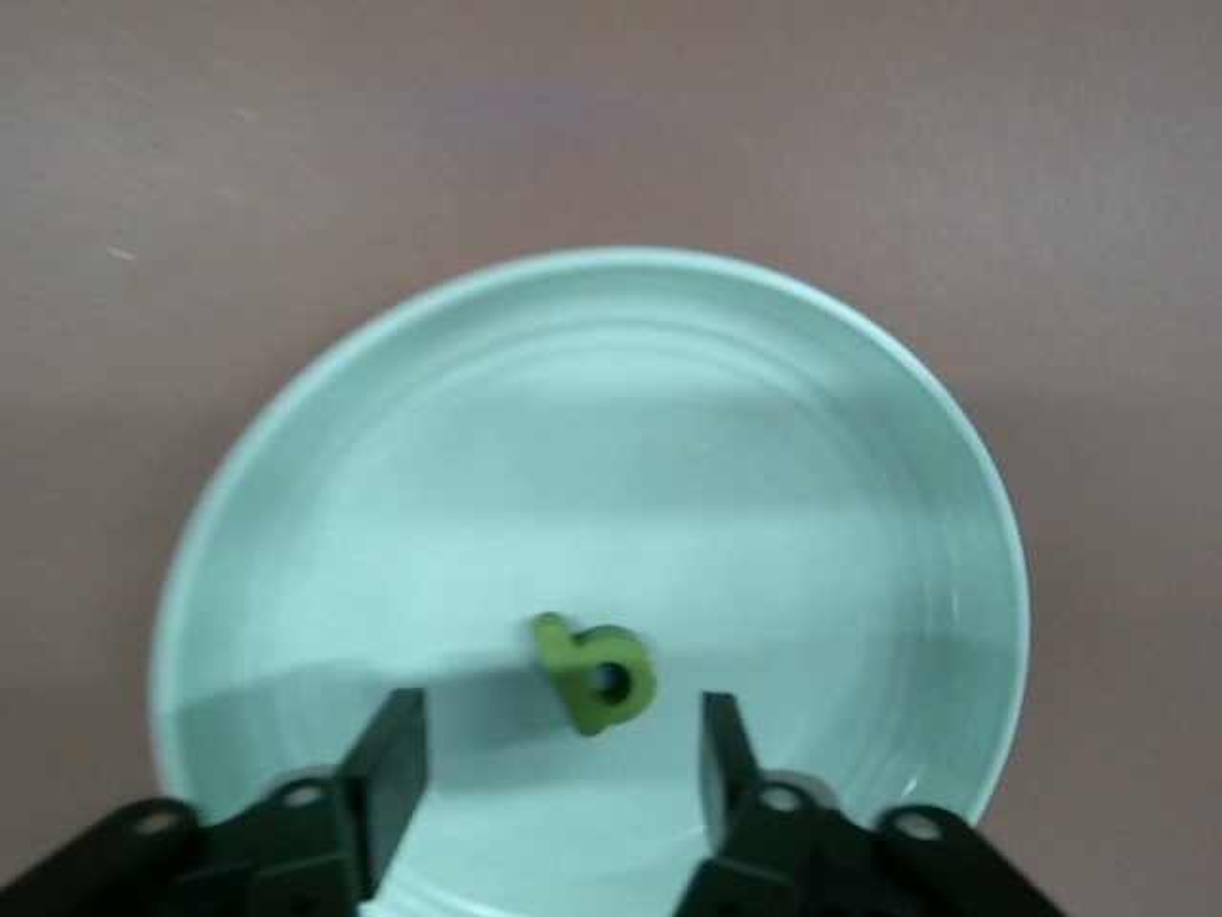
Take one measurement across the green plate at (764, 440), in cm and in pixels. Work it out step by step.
Real size ≈ 19.1 cm
Opposite edges: (168, 582), (1026, 582)
Size in pixels = 1026 − 168 = 858 px
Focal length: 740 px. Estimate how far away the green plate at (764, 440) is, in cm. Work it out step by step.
Distance from the camera = focal length × real size / size in pixels = 740 × 19.1 / 858 = 16.5 cm
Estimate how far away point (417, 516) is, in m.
0.17
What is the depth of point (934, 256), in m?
0.19
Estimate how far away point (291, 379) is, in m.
0.17
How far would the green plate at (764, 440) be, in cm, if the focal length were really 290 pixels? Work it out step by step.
Distance from the camera = focal length × real size / size in pixels = 290 × 19.1 / 858 = 6.5 cm
